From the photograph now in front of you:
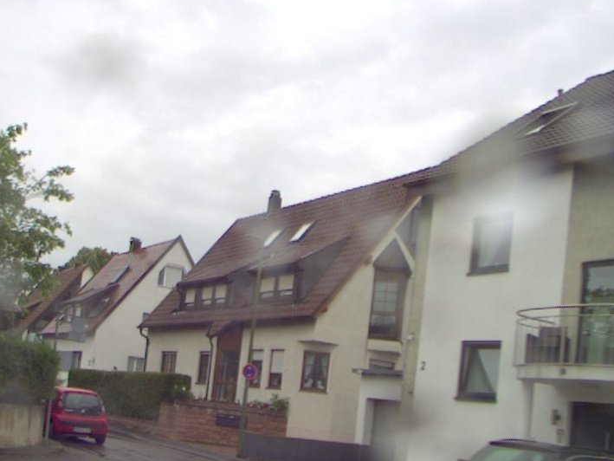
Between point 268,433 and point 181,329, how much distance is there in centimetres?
984

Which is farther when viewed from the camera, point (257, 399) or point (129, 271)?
point (129, 271)

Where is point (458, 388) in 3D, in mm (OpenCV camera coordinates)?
(3368, 3437, 19631)

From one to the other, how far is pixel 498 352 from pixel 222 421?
1221 centimetres

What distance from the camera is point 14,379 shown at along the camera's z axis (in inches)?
647

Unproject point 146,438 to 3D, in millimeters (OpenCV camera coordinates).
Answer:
(-5336, 6642, 27620)

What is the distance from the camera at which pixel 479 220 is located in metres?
20.3

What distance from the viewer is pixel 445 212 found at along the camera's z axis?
69.7 feet

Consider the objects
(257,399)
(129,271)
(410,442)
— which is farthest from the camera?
(129,271)

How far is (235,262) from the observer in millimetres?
38774

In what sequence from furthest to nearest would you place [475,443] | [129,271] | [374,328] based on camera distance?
[129,271]
[374,328]
[475,443]

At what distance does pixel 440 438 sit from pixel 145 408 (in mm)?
13493

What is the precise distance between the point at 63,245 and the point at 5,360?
3141mm

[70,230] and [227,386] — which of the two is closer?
[70,230]

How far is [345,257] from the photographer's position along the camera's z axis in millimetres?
31166

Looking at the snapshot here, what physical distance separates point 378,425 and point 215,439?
600 centimetres

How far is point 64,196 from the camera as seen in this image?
18.7 m

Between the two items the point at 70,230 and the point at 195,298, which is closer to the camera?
the point at 70,230

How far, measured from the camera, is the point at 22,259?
1841 centimetres

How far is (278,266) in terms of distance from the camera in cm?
3158

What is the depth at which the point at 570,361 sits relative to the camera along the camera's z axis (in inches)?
676

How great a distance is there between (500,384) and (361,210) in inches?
635

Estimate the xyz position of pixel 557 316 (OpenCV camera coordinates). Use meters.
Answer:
(4.95, 1.71, 17.96)
